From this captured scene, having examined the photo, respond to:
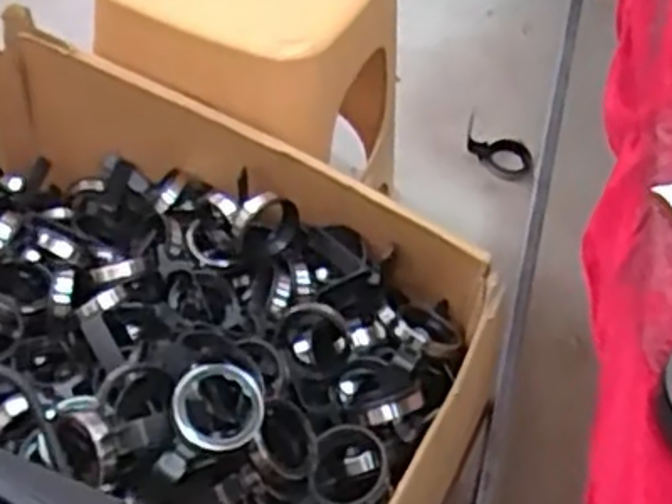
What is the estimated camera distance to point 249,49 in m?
0.968

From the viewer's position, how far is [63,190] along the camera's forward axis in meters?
1.161

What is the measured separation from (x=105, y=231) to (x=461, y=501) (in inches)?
19.51

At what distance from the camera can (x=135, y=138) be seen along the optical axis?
3.610 feet

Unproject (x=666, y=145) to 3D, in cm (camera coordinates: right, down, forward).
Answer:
(18.5, -6.0, 53.2)

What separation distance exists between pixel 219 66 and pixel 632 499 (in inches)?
27.61

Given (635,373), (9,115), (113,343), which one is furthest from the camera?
(9,115)

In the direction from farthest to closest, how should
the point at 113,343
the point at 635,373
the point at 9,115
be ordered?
1. the point at 9,115
2. the point at 113,343
3. the point at 635,373

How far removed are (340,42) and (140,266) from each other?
31.5cm

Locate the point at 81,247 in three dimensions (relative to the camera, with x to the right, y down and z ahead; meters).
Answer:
(-0.261, -0.005, 0.980)

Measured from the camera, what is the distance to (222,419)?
2.673ft

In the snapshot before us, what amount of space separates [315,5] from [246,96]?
0.128 metres

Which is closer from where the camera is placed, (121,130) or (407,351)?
(407,351)

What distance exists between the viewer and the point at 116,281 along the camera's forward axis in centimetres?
94.8

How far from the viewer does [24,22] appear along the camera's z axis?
1.057 m

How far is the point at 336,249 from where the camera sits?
3.254 ft

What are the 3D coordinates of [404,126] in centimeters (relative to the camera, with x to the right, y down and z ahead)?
(10.9, -20.1, 151.7)

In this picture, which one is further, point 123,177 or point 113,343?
point 123,177

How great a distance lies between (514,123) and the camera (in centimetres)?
156.6

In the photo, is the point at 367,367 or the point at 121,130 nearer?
the point at 367,367

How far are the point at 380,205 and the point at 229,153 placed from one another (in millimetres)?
178

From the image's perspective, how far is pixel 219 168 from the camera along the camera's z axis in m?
1.052

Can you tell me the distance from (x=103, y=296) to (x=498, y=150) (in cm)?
80.1
